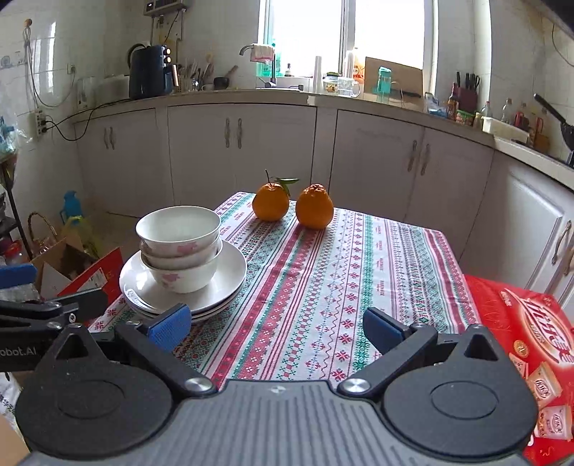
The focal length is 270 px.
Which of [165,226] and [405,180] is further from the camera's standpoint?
[405,180]

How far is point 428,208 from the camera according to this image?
3.573ft

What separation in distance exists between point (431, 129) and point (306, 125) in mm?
540

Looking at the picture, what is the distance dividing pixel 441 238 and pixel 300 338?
467mm

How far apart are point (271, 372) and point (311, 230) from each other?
34.1 cm

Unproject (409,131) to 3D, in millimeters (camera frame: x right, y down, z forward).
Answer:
(549, -480, 946)

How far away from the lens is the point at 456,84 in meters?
1.054

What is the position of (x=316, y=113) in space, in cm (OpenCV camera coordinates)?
(15.7, -55.8, 101.1)

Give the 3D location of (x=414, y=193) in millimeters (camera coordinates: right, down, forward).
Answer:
(612, -241, 1077)

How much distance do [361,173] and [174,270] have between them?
1.003 meters

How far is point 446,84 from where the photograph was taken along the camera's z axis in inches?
44.29

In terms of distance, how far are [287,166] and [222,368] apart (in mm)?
1031

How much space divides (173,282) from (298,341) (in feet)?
0.556

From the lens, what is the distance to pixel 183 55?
53.55 inches

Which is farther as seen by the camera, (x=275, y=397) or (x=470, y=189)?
(x=470, y=189)

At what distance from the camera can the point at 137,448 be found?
0.032 meters

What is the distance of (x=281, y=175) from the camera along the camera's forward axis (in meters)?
1.197

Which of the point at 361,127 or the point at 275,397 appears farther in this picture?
the point at 361,127

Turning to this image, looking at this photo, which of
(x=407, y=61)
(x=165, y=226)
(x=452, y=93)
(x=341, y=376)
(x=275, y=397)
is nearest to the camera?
(x=275, y=397)

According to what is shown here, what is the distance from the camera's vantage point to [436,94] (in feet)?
3.862

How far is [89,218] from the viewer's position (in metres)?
1.418

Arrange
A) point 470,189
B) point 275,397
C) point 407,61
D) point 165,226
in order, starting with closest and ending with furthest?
point 275,397, point 165,226, point 470,189, point 407,61

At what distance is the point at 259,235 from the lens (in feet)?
1.719
